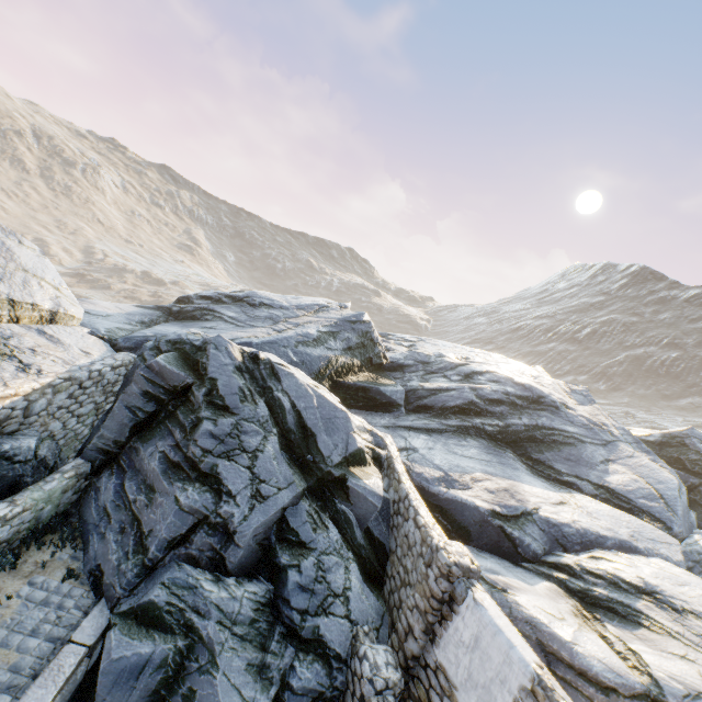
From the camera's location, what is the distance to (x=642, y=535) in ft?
36.2

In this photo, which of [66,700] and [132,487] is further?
[132,487]

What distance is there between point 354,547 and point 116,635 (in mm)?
4531

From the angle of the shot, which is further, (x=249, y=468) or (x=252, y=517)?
(x=249, y=468)

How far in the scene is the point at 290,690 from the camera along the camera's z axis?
5.90 m

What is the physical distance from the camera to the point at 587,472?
1420 cm

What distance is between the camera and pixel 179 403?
852 cm

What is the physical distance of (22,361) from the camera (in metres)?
8.66

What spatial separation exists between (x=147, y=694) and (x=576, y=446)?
16.6 m

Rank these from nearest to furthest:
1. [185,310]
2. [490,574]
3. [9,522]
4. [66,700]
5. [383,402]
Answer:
[66,700], [9,522], [490,574], [383,402], [185,310]

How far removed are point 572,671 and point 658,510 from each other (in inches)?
389

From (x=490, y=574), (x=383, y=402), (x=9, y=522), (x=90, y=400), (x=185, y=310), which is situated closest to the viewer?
(x=9, y=522)

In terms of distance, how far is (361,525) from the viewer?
8.23 m

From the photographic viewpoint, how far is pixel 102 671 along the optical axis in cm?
504

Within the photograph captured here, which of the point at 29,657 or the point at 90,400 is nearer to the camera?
the point at 29,657

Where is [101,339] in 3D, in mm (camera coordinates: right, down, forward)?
(-8470, -391, 11914)

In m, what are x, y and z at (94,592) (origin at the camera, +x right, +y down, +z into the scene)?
(-4.76, 4.49, 6.52)

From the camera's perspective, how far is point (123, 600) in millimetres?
6098

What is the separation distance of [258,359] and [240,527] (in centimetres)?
411

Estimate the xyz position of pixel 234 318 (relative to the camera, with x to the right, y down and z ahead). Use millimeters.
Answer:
(-5114, -1417, 15367)

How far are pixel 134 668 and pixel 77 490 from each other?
15.5ft

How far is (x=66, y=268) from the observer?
64.0 meters

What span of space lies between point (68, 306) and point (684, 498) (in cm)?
2549
